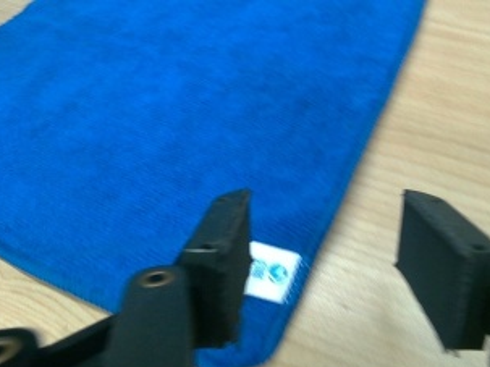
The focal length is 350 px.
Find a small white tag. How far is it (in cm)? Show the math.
Location: (275, 261)
Edges: (263, 297), (276, 247)
Size in the image = √((276 − 263)² + (297 − 247)²) = 52 px
Actual size ≈ 2.2 cm
Distance = focal length × actual size / size in the image = 350 × 2.2 / 52 = 14.8 cm
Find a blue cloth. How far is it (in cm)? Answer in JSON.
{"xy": [143, 105], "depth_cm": 21.0}
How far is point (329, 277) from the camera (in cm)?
14.9
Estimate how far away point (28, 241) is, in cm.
17.4
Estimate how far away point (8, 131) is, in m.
0.214
